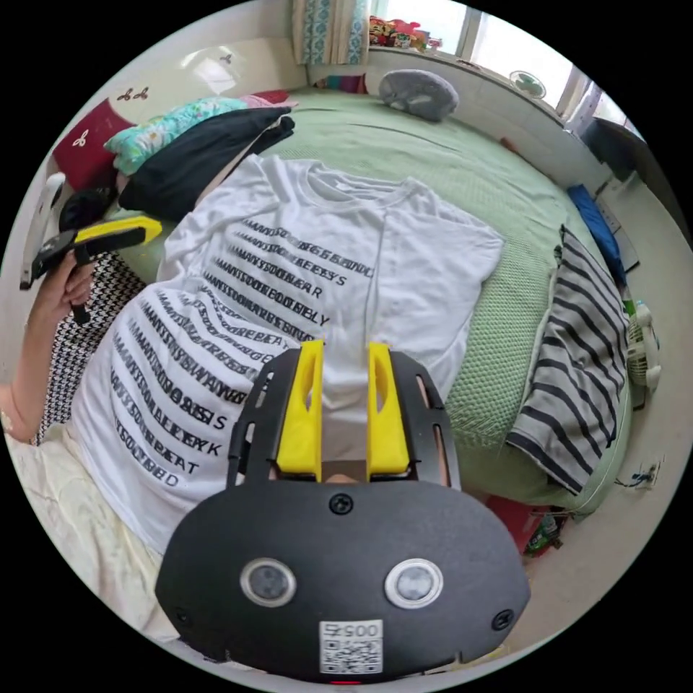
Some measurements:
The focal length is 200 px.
point x=362, y=178 or point x=413, y=276 nearer to camera -> Point x=413, y=276
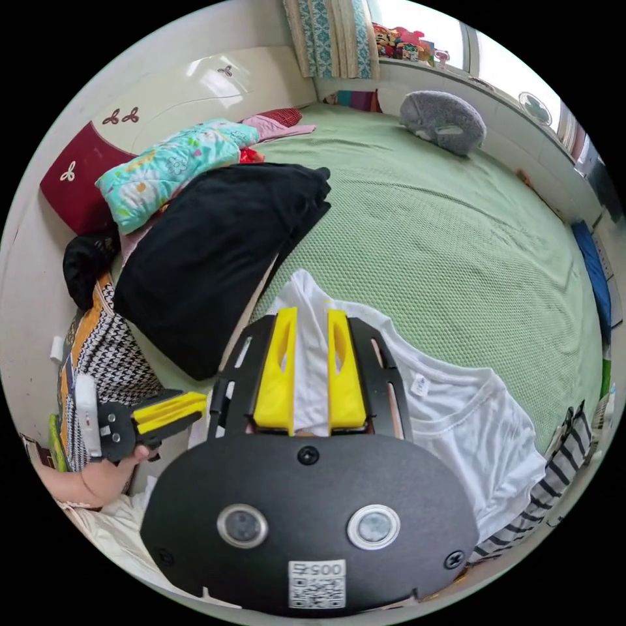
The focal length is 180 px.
point x=334, y=158 or point x=202, y=240 nearer to camera -> Point x=202, y=240
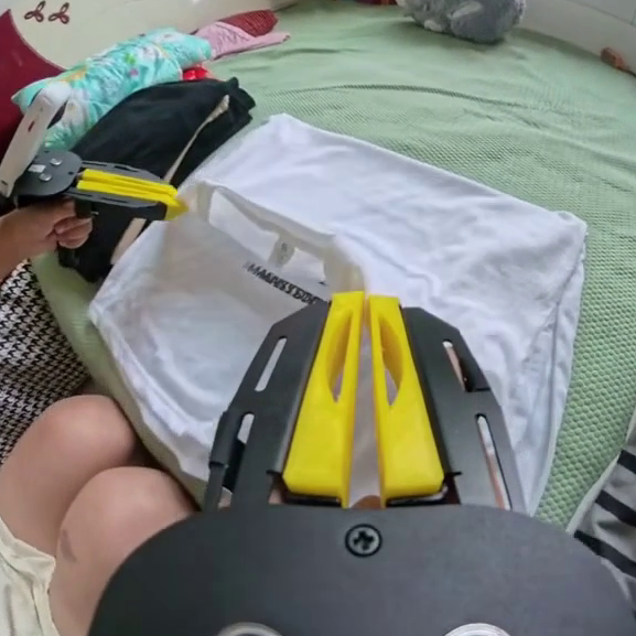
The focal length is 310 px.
point x=513, y=90 or point x=507, y=157 nearer to camera -> Point x=507, y=157
